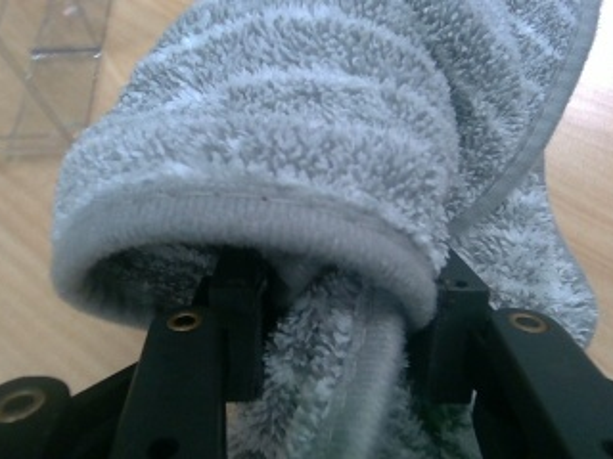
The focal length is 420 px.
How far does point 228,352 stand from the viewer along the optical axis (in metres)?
0.072

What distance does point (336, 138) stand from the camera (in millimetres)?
66

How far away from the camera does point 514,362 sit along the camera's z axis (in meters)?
0.061

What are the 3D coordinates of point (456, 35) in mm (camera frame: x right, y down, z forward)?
(32, -42, 90)

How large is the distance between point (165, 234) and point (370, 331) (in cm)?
3.8

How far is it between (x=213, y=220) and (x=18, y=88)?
0.255m

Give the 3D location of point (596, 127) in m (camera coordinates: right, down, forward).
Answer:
(0.171, -0.060, 0.249)

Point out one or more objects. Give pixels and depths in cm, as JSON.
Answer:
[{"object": "towel", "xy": [309, 144], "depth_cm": 6.5}]

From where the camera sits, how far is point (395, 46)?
80mm

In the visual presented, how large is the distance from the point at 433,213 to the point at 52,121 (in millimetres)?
241

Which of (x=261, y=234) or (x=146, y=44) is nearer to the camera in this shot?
(x=261, y=234)

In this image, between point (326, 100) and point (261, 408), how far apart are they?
5.6 cm

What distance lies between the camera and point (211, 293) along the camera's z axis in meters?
0.073

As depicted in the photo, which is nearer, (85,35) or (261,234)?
(261,234)

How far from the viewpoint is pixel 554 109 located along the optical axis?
0.320 ft

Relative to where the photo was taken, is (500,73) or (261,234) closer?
(261,234)

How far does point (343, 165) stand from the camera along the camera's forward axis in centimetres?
6.5

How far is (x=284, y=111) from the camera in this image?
0.068 m
